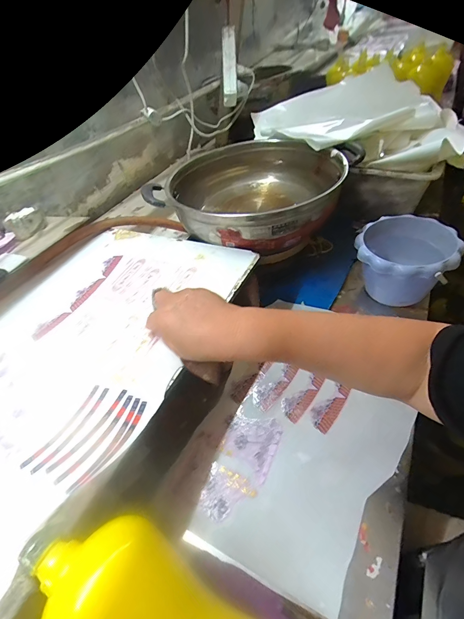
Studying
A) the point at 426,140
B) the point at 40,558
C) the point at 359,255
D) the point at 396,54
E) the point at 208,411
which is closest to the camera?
the point at 40,558

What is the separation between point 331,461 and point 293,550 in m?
0.112

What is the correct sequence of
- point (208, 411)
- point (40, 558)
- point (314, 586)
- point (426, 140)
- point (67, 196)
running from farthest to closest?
point (67, 196), point (426, 140), point (208, 411), point (314, 586), point (40, 558)

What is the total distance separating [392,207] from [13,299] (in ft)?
2.677

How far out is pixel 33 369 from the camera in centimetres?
44.1

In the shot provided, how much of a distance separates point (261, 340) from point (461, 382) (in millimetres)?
177

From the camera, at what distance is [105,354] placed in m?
0.435

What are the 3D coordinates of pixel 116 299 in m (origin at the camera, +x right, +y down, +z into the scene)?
(-0.187, -0.017, 0.518)

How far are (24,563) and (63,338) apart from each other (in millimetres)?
285

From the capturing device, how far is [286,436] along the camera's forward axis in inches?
17.67

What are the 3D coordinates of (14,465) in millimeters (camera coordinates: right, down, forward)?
(-236, 169, 347)

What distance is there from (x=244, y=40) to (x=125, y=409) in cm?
119.4

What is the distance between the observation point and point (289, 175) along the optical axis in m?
0.748

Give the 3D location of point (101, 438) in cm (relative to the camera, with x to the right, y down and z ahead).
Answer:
(-14.4, 14.1, 35.2)

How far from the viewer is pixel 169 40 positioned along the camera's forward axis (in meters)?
0.914

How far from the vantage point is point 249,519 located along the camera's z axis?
15.24 inches

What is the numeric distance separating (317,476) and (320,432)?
0.058 m

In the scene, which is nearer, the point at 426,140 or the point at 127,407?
the point at 127,407

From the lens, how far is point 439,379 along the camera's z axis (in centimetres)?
28.9

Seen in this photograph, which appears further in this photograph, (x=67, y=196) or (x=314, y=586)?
(x=67, y=196)

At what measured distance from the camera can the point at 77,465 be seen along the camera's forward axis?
0.335 meters

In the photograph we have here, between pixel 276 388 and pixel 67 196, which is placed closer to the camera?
pixel 276 388

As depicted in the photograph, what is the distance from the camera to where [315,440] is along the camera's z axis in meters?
0.440
